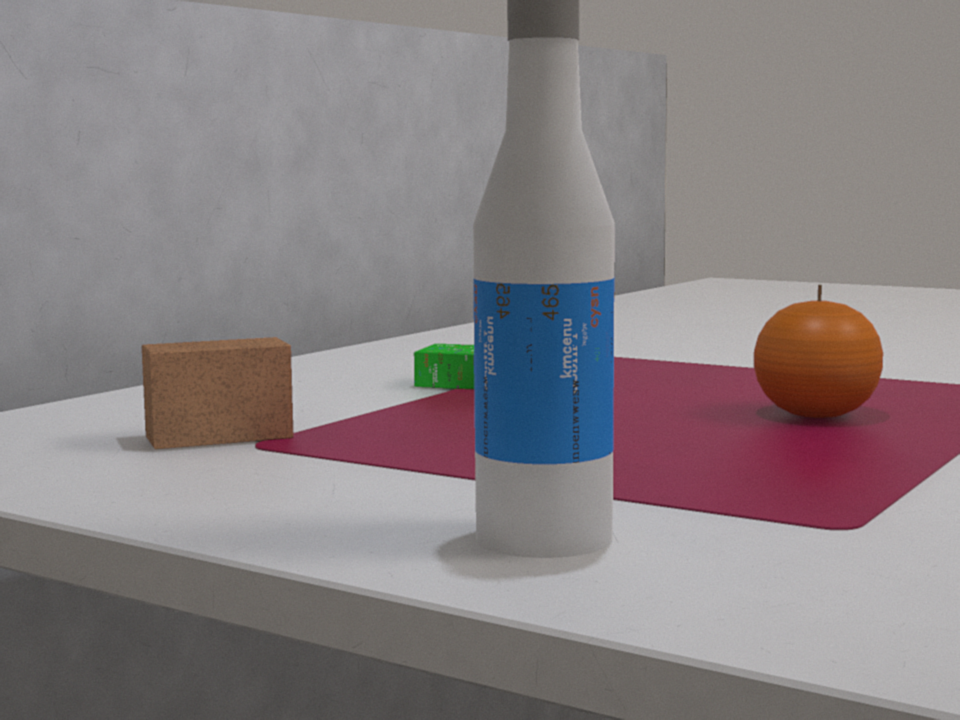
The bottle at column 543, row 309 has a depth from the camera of 569mm.
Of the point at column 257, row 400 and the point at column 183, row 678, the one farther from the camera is the point at column 183, row 678.
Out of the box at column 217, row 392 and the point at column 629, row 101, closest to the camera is the box at column 217, row 392.
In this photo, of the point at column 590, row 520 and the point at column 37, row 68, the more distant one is the point at column 37, row 68.
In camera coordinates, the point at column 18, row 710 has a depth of 1047mm.
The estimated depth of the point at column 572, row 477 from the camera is 582mm.
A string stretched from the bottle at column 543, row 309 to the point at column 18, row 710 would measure 667mm.
